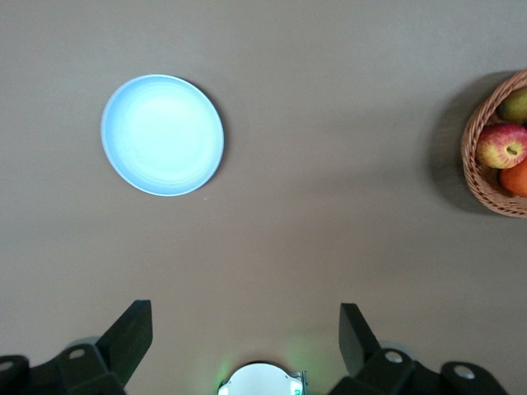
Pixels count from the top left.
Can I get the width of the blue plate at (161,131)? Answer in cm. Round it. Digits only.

20

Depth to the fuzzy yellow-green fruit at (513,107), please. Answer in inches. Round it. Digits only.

19

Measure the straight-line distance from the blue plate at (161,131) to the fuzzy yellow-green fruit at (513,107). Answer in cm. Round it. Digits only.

56

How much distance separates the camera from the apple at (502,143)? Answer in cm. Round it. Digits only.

48

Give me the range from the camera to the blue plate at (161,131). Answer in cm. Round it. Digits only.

54

